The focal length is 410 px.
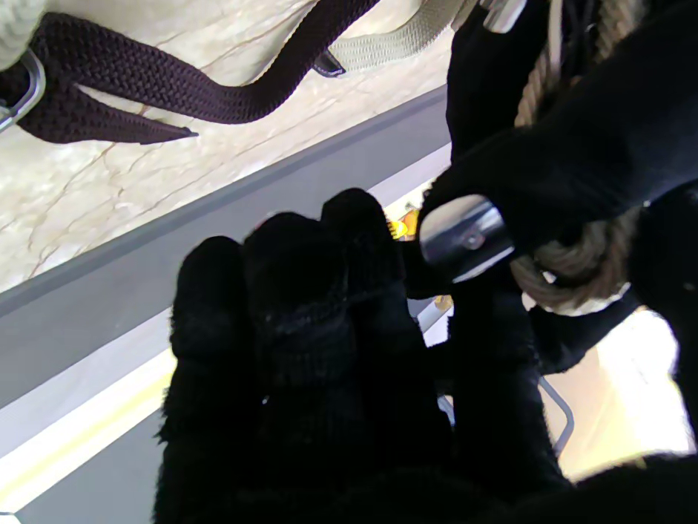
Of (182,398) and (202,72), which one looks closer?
(182,398)

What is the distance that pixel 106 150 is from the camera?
287mm

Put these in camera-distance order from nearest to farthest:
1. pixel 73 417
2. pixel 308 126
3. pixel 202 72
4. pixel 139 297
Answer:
1. pixel 202 72
2. pixel 73 417
3. pixel 139 297
4. pixel 308 126

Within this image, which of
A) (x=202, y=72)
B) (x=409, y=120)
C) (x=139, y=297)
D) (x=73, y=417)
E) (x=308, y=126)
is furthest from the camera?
(x=409, y=120)

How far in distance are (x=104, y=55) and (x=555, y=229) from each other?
232mm

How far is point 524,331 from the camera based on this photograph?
104 mm

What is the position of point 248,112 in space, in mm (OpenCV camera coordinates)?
(-71, -108, 303)

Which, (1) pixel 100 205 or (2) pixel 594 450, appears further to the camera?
(2) pixel 594 450

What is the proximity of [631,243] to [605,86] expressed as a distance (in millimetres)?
36

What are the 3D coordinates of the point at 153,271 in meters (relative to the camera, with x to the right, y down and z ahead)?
(-0.179, 0.008, 0.400)

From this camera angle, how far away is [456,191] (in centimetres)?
7.7

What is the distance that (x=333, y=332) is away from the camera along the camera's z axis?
79 mm

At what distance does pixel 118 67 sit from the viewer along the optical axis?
221 millimetres

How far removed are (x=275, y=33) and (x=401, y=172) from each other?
0.28 m

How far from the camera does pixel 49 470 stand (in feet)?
1.04

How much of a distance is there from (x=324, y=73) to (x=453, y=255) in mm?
272

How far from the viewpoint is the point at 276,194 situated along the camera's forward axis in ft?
1.54

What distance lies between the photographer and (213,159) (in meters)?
0.39

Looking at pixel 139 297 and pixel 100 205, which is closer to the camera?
pixel 100 205

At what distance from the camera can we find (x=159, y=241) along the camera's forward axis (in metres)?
0.41

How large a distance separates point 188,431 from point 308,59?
0.26 m

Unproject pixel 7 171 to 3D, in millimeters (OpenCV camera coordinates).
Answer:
(-193, -51, 252)

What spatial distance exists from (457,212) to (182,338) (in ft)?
0.21
